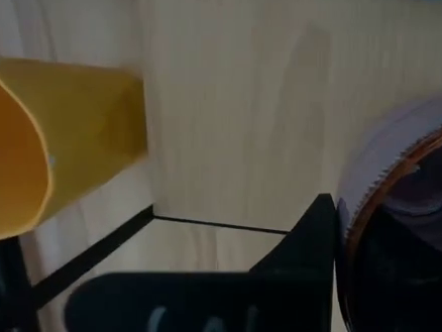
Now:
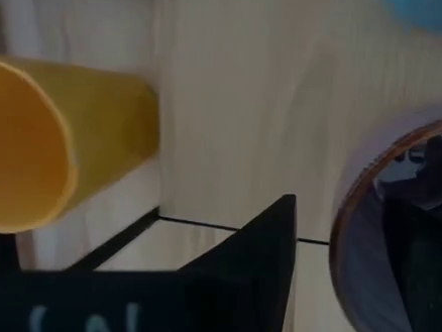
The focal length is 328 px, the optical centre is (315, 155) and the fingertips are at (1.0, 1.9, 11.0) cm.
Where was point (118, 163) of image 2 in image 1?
[103, 163]
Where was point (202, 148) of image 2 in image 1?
[190, 144]
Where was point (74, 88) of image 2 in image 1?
[48, 86]
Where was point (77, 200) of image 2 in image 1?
[59, 203]
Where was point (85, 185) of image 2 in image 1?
[65, 187]
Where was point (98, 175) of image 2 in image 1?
[80, 177]
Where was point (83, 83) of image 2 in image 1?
[59, 80]
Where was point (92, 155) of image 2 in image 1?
[70, 157]
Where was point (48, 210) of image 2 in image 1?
[31, 214]
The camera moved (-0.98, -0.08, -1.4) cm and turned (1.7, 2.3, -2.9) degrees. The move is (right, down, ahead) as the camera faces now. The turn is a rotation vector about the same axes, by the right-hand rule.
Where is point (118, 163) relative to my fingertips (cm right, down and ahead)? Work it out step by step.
Same point in image 1: (103, 163)
Lens distortion: small
Corrected for the turn = (103, 163) rotated by (-1.7, -2.3, 2.9) degrees = (83, 162)
Shift in x = 83 − 118 = -35 px
Pixels from centre = 83 − 315 = -232 px
Depth = (focal length × move right − pixels from centre × move ahead) / shift = (328 × (-0.98) − (-232) × (-1.4)) / (-35) = (-321.44 − 324.8) / (-35) = -646.24 / (-35) = 18.5 cm
Right of the camera = (x − centre x) × depth / focal length = (118 − 315) × 18.5 / 328 = -11.1 cm
Down from the camera = (y − centre y) × depth / focal length = (163 − 155) × 18.5 / 328 = 0.5 cm
From the fingertips = (right, down, depth) − fingertips = (-11.1, 0.5, 18.5) − (1.0, 1.9, 11.0) = (-12.1, -1.4, 7.5) cm
Is that point where the fingertips would close? no
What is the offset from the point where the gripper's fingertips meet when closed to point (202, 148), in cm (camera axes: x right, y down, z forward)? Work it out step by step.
Same point in image 1: (190, 144)
Lens distortion: small
Corrected for the turn = (190, 144) rotated by (-1.7, -2.3, 2.9) degrees = (175, 147)
Shift in x = 175 − 202 = -27 px
Pixels from centre = 175 − 315 = -140 px
Depth = (focal length × move right − pixels from centre × move ahead) / shift = (328 × (-0.98) − (-140) × (-1.4)) / (-27) = (-321.44 − 196) / (-27) = -517.44 / (-27) = 19.2 cm
Right of the camera = (x − centre x) × depth / focal length = (202 − 315) × 19.2 / 328 = -6.6 cm
Down from the camera = (y − centre y) × depth / focal length = (148 − 155) × 19.2 / 328 = -0.4 cm
From the fingertips = (right, down, depth) − fingertips = (-6.6, -0.4, 19.2) − (1.0, 1.9, 11.0) = (-7.6, -2.3, 8.2) cm
Is that point where the fingertips would close? no
